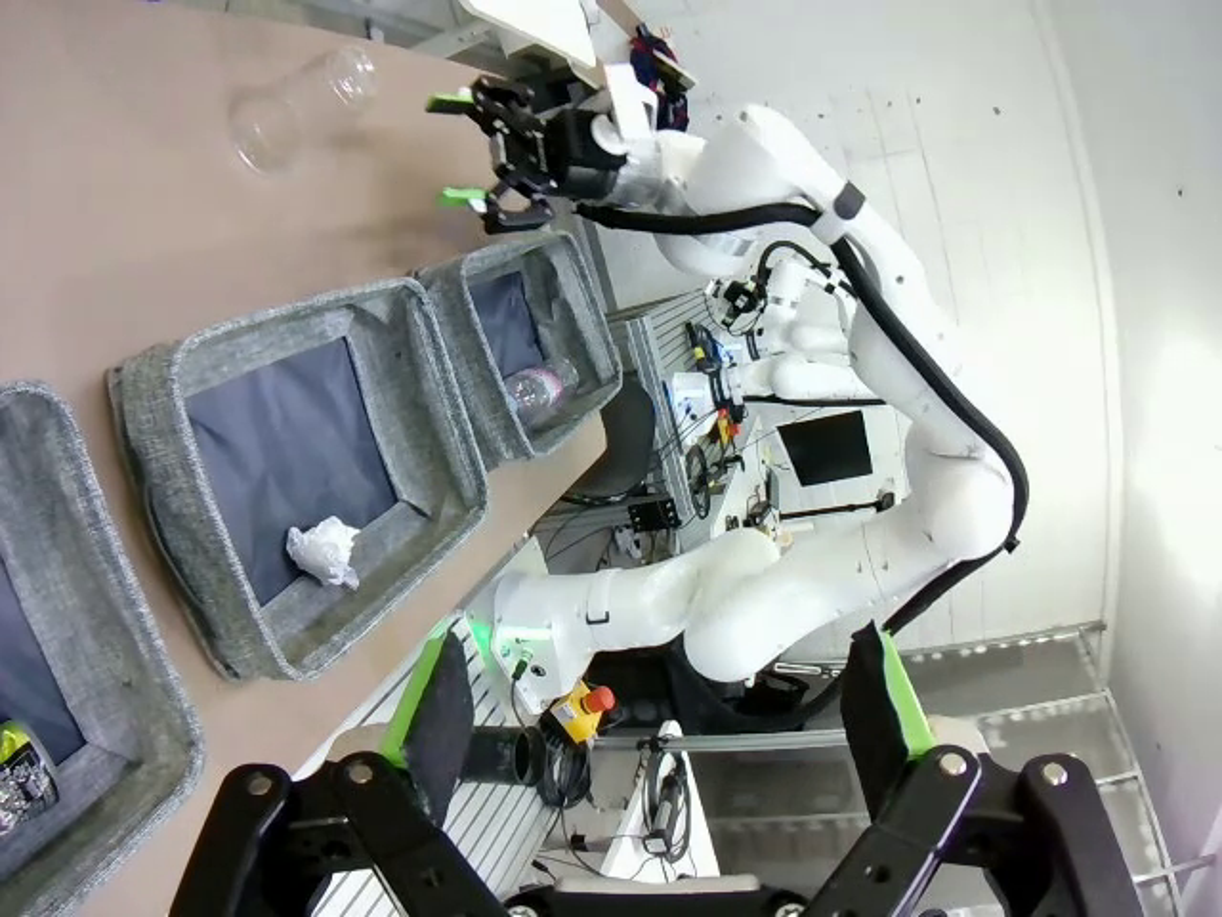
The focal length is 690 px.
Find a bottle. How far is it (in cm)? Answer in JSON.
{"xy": [537, 390], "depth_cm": 79.0}
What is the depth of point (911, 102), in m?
2.815
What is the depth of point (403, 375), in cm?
59.0
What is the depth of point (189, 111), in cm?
40.7
